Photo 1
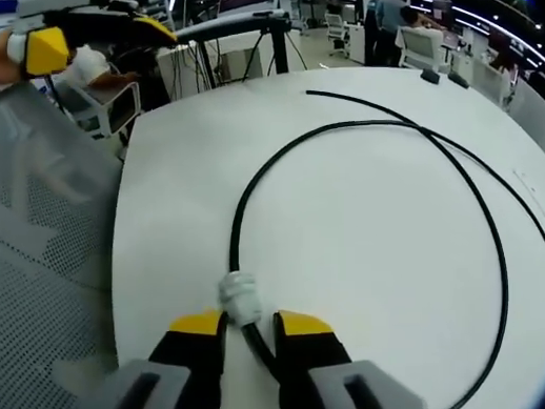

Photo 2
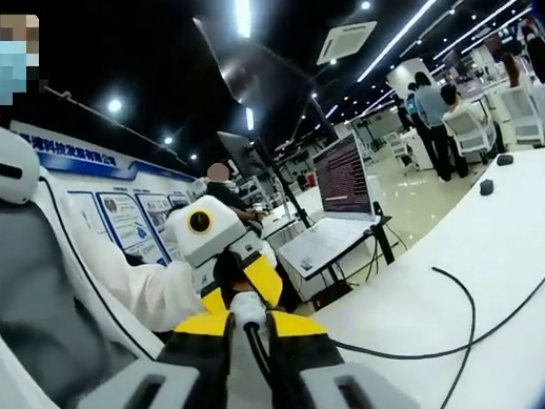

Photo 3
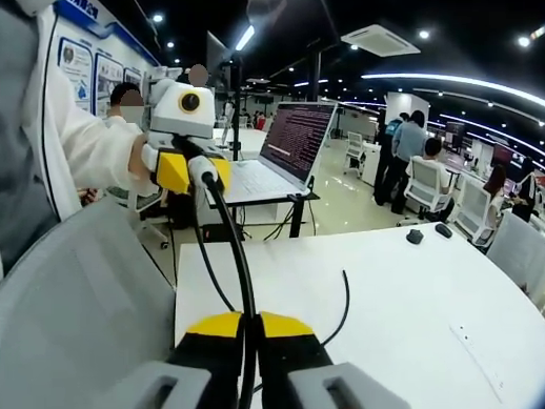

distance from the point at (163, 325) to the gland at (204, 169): 0.314 metres.
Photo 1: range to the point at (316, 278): 0.138 metres.
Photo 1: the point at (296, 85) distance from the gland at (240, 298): 0.385 metres.
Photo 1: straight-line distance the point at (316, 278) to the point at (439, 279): 0.099 metres.
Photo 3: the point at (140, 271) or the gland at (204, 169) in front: The gland at (204, 169).
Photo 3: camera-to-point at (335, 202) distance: 3.184 metres.
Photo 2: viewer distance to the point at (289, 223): 1.543 metres.
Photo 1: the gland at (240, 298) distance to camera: 0.116 metres.
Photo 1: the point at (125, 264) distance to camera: 0.149 metres.
